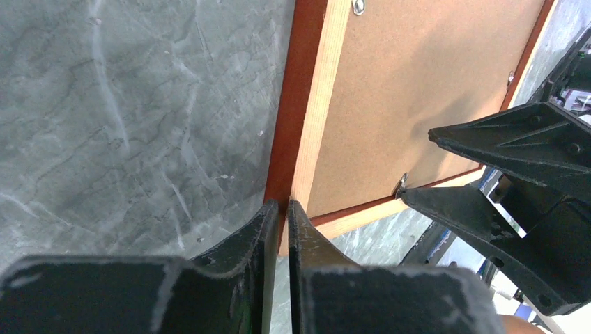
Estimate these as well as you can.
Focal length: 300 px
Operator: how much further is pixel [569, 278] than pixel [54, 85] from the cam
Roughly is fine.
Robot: 11 cm
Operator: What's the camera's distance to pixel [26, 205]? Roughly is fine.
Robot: 9 cm
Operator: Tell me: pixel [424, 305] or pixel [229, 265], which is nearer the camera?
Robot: Pixel [424, 305]
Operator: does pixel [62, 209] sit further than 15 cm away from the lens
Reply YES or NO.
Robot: NO
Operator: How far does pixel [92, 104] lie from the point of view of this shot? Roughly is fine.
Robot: 9 cm
